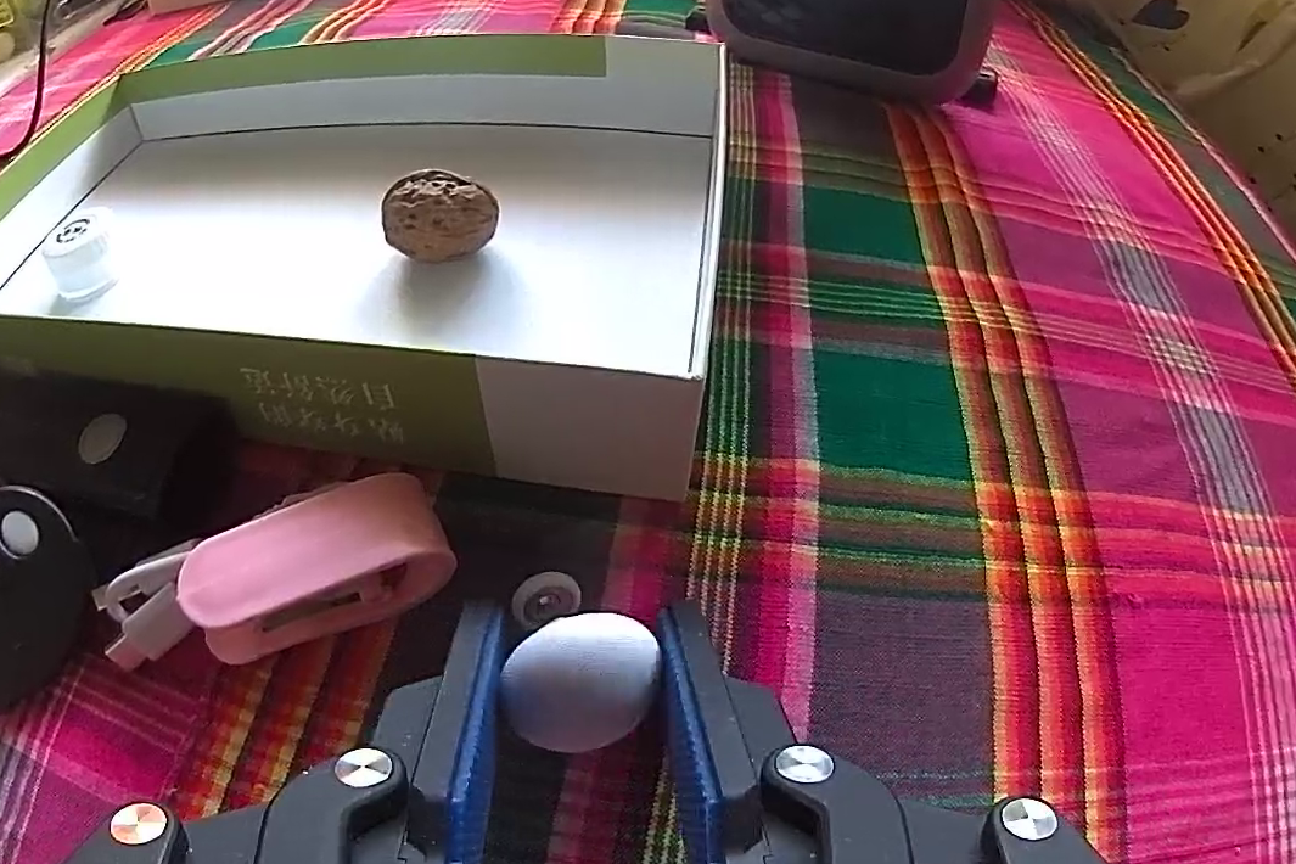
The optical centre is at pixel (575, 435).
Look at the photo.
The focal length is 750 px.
In the camera's frame, with x right, y forward, z up, what is the (x, y, z) position of the small white jar in mm?
Answer:
[-145, 184, 55]
Give the walnut's coordinates in the camera frame, in mm, with axes x right, y forward, z up.
Answer:
[-32, 176, 55]
